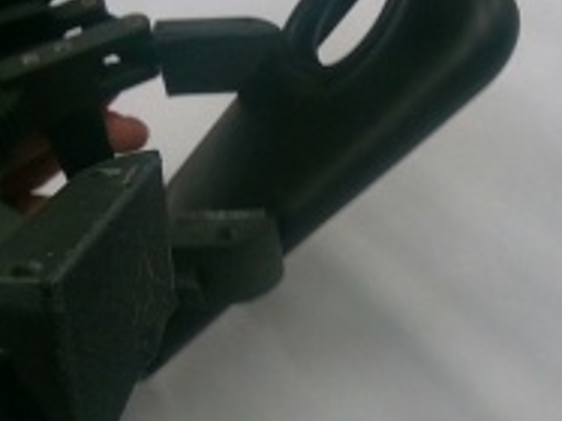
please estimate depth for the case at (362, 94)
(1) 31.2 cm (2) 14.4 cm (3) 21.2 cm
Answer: (2) 14.4 cm
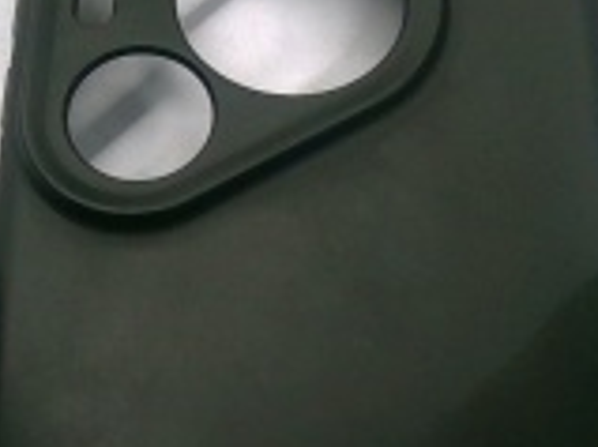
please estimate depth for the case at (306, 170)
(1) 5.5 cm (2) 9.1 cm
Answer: (2) 9.1 cm
